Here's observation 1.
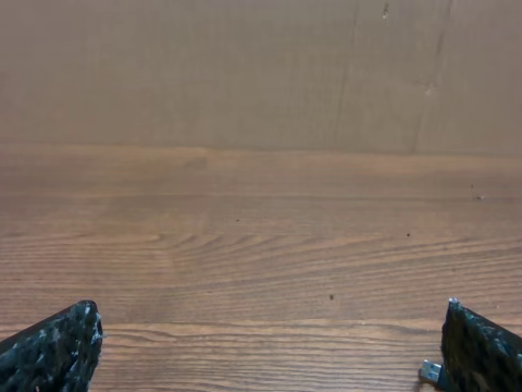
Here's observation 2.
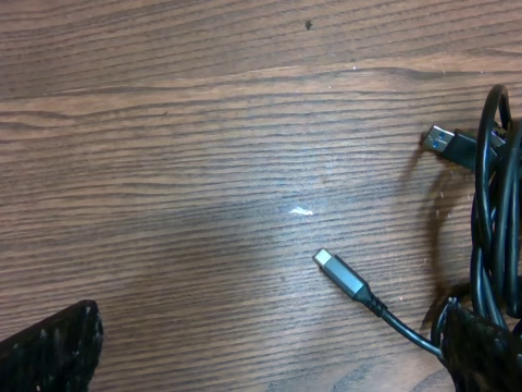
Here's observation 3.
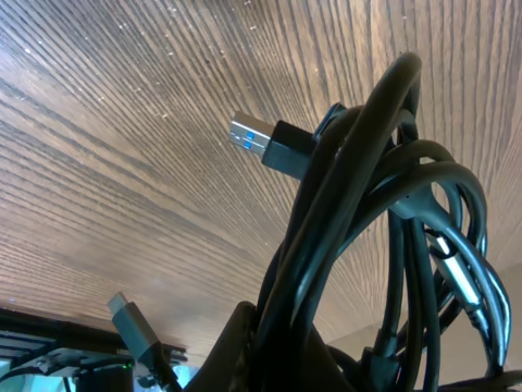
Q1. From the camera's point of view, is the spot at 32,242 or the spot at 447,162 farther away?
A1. the spot at 32,242

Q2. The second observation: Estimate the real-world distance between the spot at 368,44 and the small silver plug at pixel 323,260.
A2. about 129 millimeters

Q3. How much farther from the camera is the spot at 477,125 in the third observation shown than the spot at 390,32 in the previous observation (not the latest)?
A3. 91 millimeters

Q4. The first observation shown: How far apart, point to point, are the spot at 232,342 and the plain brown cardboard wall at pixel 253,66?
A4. about 426 millimeters

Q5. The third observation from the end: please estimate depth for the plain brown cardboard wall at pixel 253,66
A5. about 561 millimeters

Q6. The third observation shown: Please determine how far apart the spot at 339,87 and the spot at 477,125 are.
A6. about 159 millimeters

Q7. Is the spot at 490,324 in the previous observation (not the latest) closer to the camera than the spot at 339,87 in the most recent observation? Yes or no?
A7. yes

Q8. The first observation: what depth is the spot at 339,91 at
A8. about 583 millimeters

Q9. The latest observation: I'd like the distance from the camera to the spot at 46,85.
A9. about 174 millimeters

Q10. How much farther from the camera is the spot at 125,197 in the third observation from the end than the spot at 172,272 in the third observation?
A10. 113 millimeters

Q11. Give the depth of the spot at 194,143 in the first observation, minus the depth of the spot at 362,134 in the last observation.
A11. 554 millimeters

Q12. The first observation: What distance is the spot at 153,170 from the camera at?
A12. about 539 millimeters

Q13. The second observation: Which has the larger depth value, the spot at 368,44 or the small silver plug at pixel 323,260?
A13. the spot at 368,44

